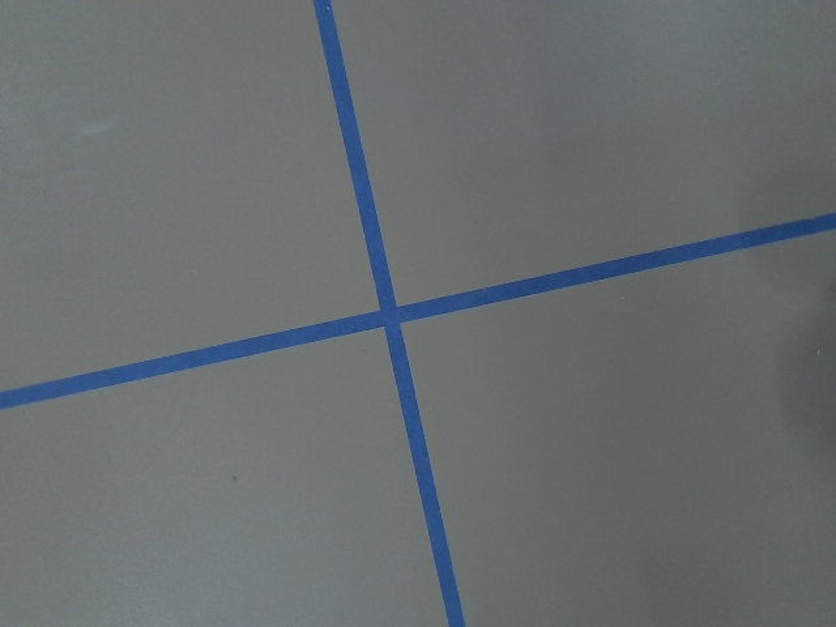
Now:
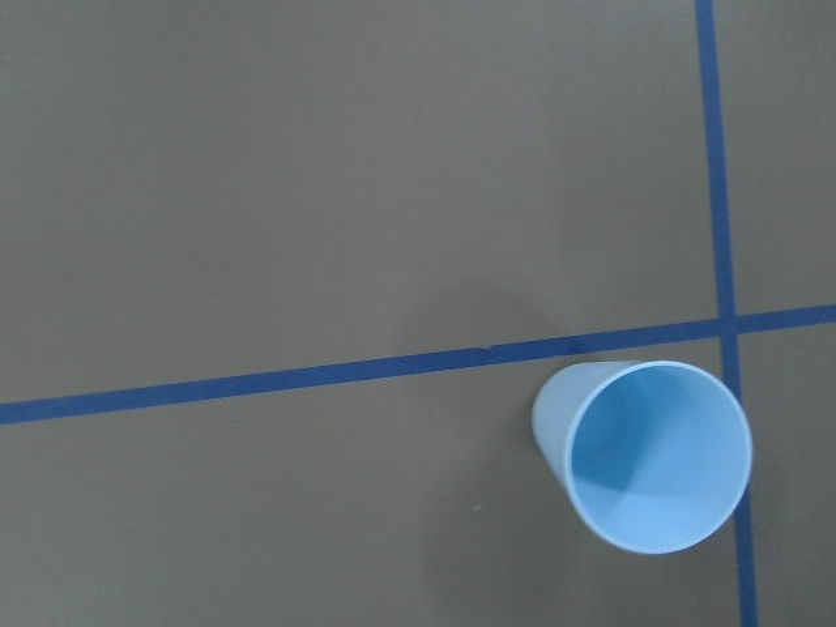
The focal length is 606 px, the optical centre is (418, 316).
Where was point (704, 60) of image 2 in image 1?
out of view
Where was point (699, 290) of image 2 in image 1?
out of view
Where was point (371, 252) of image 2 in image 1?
[712, 151]
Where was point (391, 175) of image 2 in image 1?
[721, 87]
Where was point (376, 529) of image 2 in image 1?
[735, 376]
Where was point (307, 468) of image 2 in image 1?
[677, 331]
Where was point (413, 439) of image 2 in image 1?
[757, 300]
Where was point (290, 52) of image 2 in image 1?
out of view
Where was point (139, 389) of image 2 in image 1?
[543, 279]
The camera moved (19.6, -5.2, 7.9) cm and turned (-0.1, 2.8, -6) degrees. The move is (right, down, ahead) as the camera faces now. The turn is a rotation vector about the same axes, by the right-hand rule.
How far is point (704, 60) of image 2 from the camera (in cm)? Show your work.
Same point in image 1: out of view, so can't triangulate
Depth ≈ 31.7 cm
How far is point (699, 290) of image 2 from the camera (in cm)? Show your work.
Same point in image 1: out of view, so can't triangulate
Depth ≈ 32.2 cm
